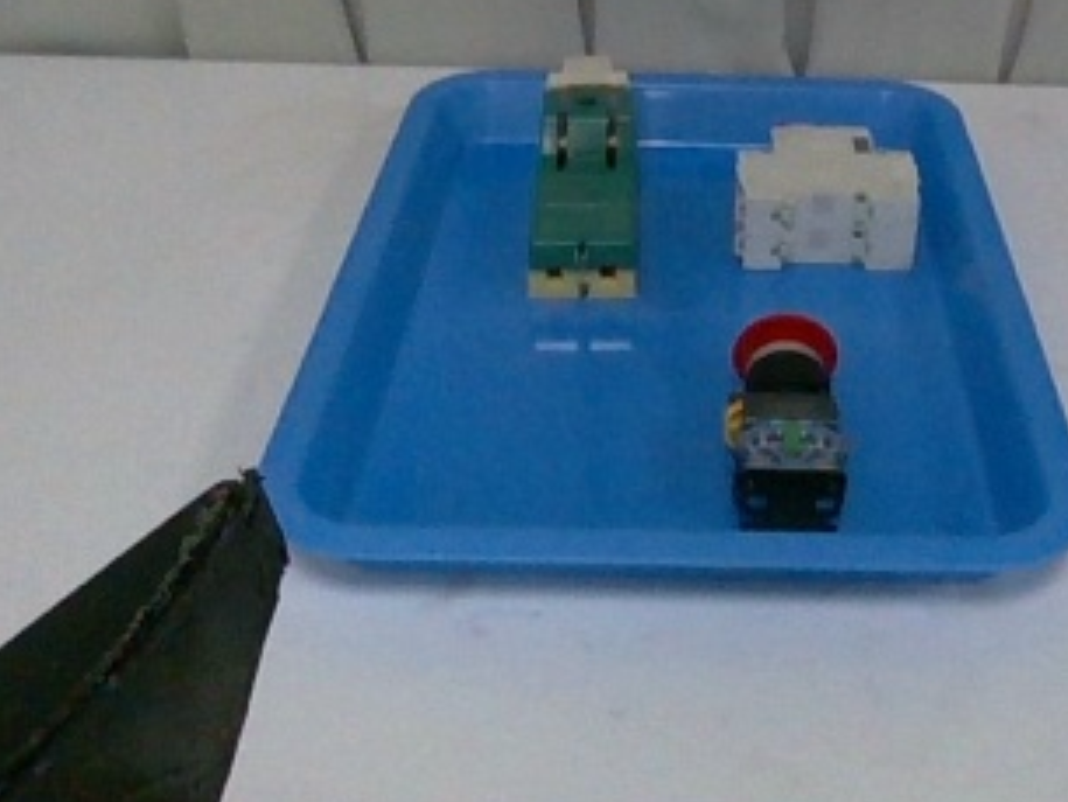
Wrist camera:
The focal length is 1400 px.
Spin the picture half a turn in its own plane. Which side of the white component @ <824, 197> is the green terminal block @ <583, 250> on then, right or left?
Right
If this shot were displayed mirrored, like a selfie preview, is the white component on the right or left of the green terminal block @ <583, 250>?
Left
